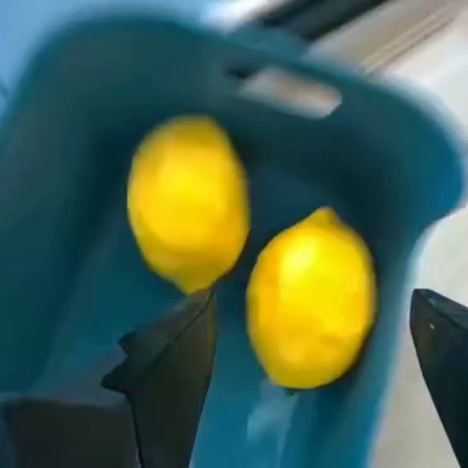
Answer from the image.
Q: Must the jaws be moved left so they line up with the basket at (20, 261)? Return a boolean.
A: True
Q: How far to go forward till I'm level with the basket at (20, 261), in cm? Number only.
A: 4.2
